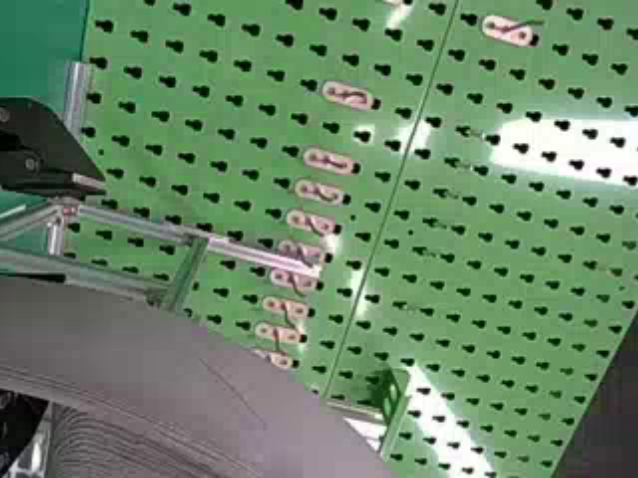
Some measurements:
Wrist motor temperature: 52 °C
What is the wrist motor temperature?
The wrist motor temperature is 52 °C.
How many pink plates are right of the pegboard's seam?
There is one pink plate right of the seam.
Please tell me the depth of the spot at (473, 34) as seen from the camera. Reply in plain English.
Its depth is about 65.4 centimetres.
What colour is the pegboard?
Bright green
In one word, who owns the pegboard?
Unknown
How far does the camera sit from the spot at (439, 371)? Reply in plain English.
About 78.7 centimetres.
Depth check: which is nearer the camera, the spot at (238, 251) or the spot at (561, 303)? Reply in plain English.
The spot at (238, 251) sits closer.
